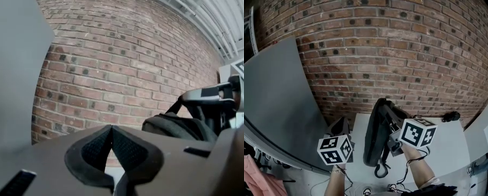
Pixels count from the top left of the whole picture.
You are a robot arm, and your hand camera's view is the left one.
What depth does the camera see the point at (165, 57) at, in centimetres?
Looks like 56.7 centimetres.
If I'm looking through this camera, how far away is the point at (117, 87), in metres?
Estimated at 0.469 metres.
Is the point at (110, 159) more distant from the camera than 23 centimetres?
yes
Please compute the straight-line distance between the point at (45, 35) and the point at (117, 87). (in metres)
About 0.484 metres apart.
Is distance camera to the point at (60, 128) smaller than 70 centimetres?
yes
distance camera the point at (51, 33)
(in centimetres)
About 25.0 centimetres from the camera.
